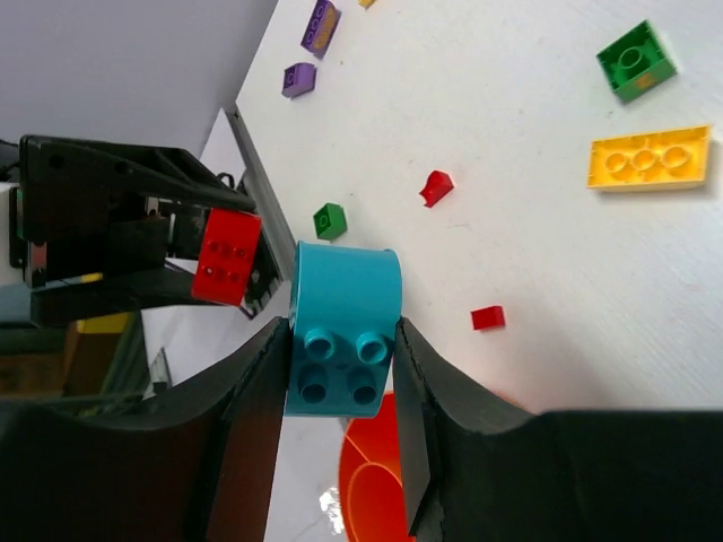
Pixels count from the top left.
1. How far off is the cyan rounded brick at (341,330) from the surface at (369,430)? No need to be exact.
My estimate is 0.23 m.
2. How far off is the surface at (339,124) from the surface at (564,19)? No need to be exact.
My estimate is 0.28 m.
3. How far off is the surface at (48,253) from the surface at (103,198)? No need to be exact.
My estimate is 0.05 m.
